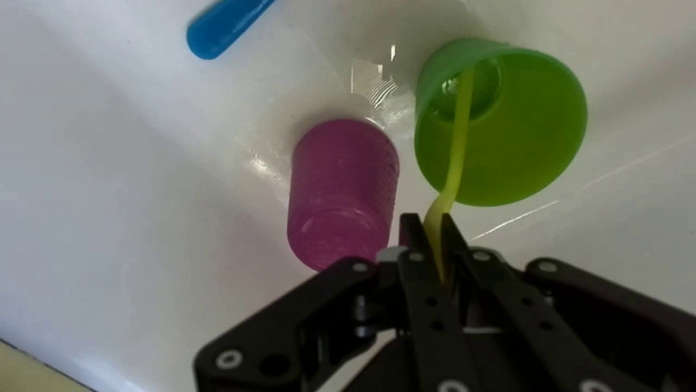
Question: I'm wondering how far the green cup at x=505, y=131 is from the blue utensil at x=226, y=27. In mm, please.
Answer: 173 mm

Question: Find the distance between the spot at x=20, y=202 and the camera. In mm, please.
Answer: 175 mm

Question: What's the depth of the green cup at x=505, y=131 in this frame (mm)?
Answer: 228 mm

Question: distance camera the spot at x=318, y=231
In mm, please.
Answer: 214 mm

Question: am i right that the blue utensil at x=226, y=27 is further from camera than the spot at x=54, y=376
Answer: Yes

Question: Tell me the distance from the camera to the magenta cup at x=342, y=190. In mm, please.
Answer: 214 mm

